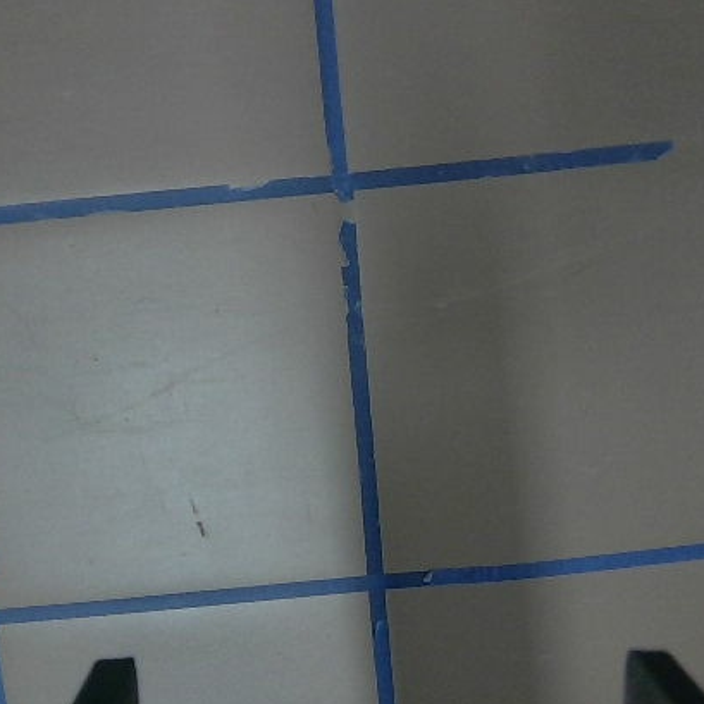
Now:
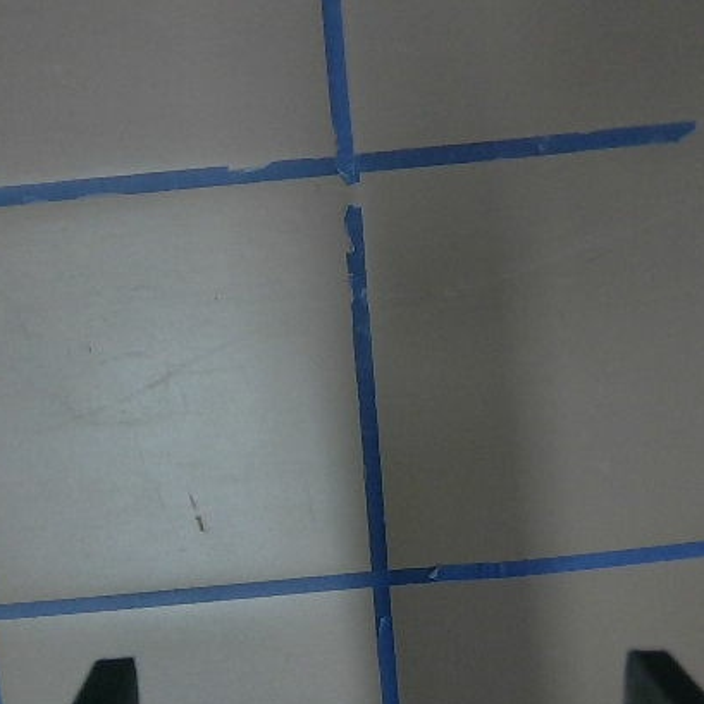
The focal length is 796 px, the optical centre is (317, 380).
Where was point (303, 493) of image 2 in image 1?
[301, 498]
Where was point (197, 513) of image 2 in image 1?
[198, 519]
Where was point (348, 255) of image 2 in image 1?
[343, 269]
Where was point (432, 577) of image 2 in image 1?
[427, 581]
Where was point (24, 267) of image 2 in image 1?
[34, 281]
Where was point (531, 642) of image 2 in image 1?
[523, 645]
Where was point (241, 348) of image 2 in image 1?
[241, 358]
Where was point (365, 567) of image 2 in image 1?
[362, 571]
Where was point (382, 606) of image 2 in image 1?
[379, 610]
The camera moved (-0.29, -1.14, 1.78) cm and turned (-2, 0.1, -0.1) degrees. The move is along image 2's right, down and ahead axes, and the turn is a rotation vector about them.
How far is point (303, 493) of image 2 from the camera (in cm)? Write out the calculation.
In image 1: (301, 498)
Lens distortion: small
Without the rotation = (301, 498) rotated by (2, -0.1, 0.1) degrees = (300, 470)
Parallax in y = 470 − 493 = -23 px
Pixels from centre = 470 − 380 = 90 px
Depth = (focal length × move down − pixels from centre × move ahead) / parallax = (796 × (-1.14) − 90 × 1.78) / (-23) = (-907.44 − 160.2) / (-23) = -1067.64 / (-23) = 46.4 cm
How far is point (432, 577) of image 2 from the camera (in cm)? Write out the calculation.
In image 1: (427, 581)
Lens distortion: small
Without the rotation = (427, 581) rotated by (2, -0.1, 0.1) degrees = (424, 552)
Parallax in y = 552 − 577 = -25 px
Pixels from centre = 552 − 380 = 172 px
Depth = (focal length × move down − pixels from centre × move ahead) / parallax = (796 × (-1.14) − 172 × 1.78) / (-25) = (-907.44 − 306.16) / (-25) = -1213.6 / (-25) = 48.5 cm
